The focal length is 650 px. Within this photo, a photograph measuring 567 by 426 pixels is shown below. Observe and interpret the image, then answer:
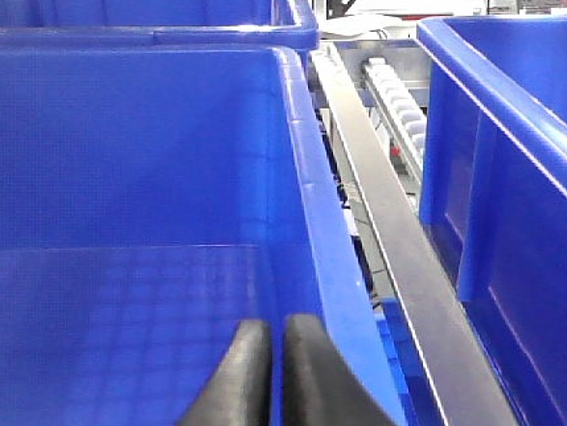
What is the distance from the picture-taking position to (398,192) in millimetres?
568

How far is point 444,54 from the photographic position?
42.2cm

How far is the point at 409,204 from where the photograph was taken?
1.795 ft

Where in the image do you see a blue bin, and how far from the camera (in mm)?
(68,147), 466 mm

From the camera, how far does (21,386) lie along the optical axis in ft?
1.25

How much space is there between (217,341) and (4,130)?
0.695ft

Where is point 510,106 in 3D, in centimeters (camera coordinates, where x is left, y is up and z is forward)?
(-11.4, 5.3, 32.9)

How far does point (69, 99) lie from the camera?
44.9 centimetres

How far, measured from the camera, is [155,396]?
1.222ft

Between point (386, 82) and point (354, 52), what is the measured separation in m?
0.10

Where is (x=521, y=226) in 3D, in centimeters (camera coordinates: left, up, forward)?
(-13.0, -0.8, 36.1)

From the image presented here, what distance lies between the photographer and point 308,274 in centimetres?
24.0

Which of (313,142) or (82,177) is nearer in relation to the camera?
(313,142)

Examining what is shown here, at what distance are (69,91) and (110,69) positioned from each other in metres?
0.03

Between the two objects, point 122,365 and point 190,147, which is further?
point 190,147

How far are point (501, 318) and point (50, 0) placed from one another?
0.72 m

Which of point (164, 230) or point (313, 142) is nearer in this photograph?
point (313, 142)

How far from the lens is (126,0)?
0.87 metres
